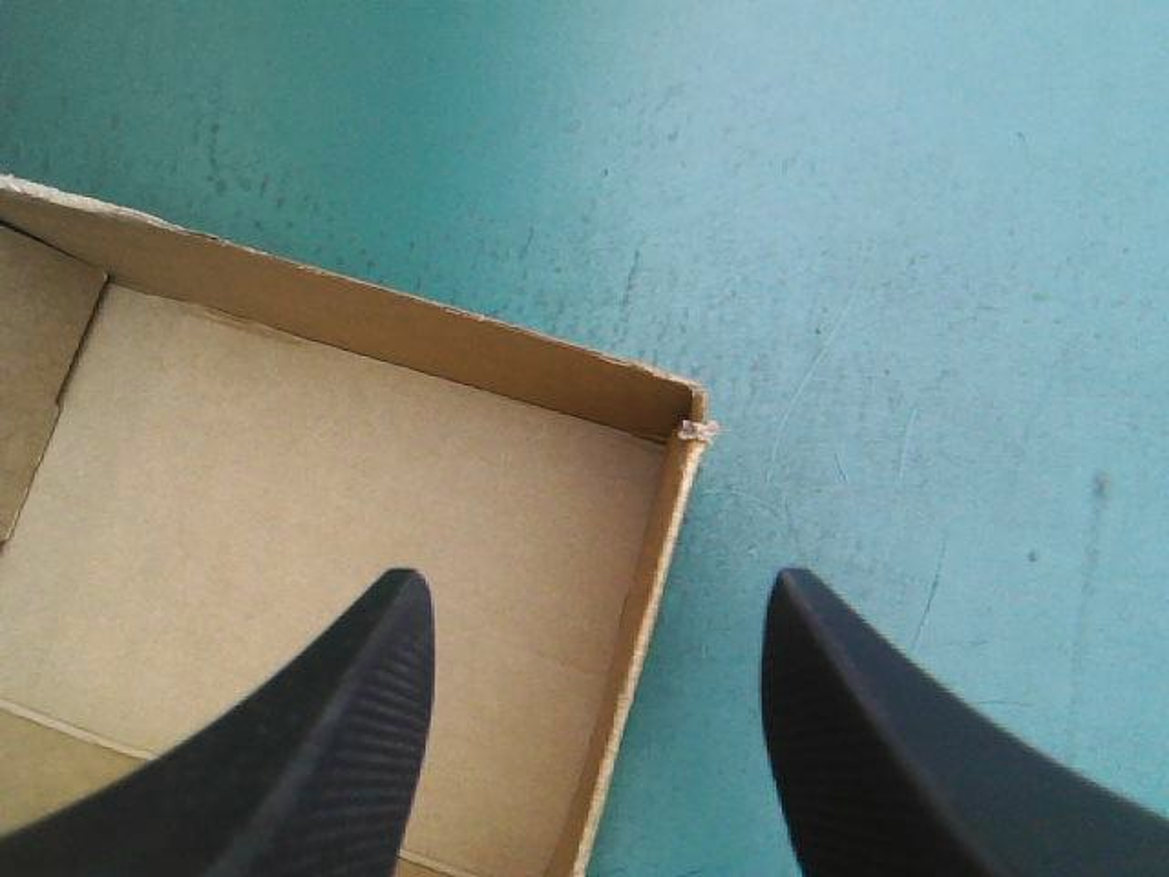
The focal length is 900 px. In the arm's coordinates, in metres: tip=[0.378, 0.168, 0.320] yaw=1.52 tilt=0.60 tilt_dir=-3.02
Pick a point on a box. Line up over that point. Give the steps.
Box: pixel (245, 430)
Spot straight below the gripper: (649, 619)
Error right in the image ≈ -0.169 m
Error up in the image ≈ 0.074 m
Image right, in the arm's axes = (cos(yaw), sin(yaw)) = (cos(1.52), sin(1.52)) = (0.051, 0.999)
Image up, in the arm's axes = (-sin(yaw), cos(yaw)) = (-0.999, 0.051)
Move = error right × image right + error up × image up = -0.169 × (0.051, 0.999) + 0.074 × (-0.999, 0.051) = (-0.083, -0.165) m
Goal = tip + move = (0.378, 0.168) + (-0.083, -0.165) = (0.295, 0.003) m
Distance to move = √((-0.083)² + (-0.165)²) = 0.185 m
Lined up to begin with (within 0.02 m)? 0.185 ≥ 0.02, so no
